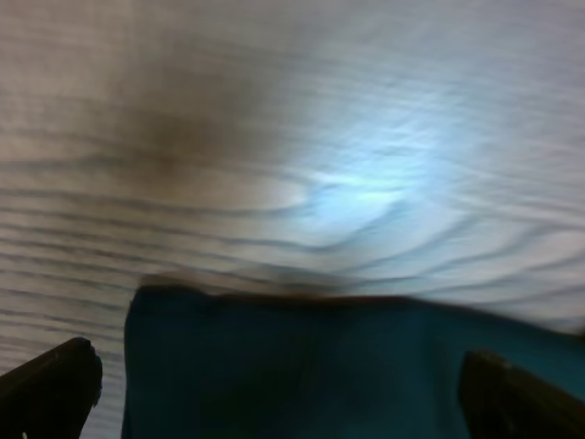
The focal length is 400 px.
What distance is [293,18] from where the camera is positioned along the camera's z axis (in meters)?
0.156

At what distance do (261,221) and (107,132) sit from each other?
0.071m

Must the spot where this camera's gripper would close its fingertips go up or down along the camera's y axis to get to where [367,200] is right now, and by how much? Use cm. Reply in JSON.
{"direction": "up", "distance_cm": 4.2}

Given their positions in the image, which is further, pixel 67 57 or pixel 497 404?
pixel 67 57

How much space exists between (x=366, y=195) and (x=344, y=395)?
85mm

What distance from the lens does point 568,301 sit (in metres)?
0.173

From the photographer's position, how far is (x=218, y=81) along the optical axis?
156 mm

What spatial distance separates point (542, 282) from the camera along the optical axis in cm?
17.2

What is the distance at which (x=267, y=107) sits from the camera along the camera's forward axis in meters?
0.158

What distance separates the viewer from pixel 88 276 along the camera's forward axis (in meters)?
0.159

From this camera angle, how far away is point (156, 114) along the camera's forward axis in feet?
0.509

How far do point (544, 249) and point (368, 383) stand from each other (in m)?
0.094

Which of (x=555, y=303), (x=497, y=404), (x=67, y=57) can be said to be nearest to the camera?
(x=497, y=404)

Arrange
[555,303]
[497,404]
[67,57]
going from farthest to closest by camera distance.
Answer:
[555,303], [67,57], [497,404]

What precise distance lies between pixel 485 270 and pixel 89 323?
0.551 feet

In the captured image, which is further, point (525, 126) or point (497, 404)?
point (525, 126)

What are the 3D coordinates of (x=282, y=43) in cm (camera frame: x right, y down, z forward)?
(-0.4, -7.0, 15.6)

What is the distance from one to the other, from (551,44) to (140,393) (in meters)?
0.221

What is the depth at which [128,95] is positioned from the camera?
15.4 centimetres

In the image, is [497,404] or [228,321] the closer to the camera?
[497,404]

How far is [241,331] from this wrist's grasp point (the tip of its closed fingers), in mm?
71

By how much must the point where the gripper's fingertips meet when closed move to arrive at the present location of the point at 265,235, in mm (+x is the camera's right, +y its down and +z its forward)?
(-7, -27, 68)

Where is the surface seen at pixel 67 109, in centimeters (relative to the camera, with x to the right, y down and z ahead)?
(-8.9, -4.4, 15.3)

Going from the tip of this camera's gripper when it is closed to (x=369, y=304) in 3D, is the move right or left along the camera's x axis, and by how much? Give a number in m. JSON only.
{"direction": "right", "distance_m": 0.037}

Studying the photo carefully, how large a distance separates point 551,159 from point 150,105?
16.5 cm

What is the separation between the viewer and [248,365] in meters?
0.164

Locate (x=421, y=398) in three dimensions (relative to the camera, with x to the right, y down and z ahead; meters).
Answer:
(0.055, 0.077, 0.170)
